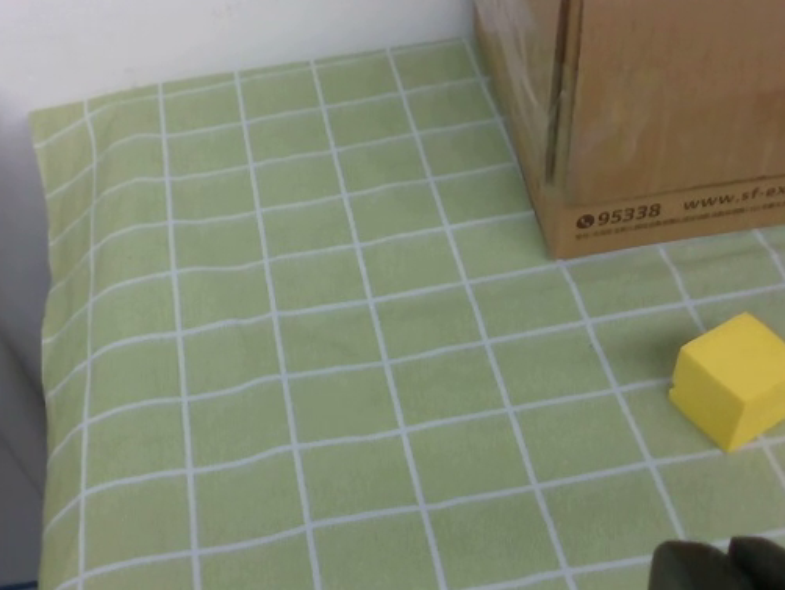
Estimate depth: the yellow foam cube. Roughly is fine.
=> Measured from the camera, the yellow foam cube is 379 millimeters away.
Tell me how far it is between the checked green cloth at (x=324, y=454) and the yellow foam cube at (x=740, y=379). Roughly is fine.
=> The vector from the checked green cloth to the yellow foam cube has a length of 175 millimeters.
check: width of the yellow foam cube < 90 millimeters? Write 1 for yes and 0 for no.
=> 1
How far is the checked green cloth from me, looking through this camera? Roughly is fine.
=> The range from the camera to the checked green cloth is 420 millimeters.
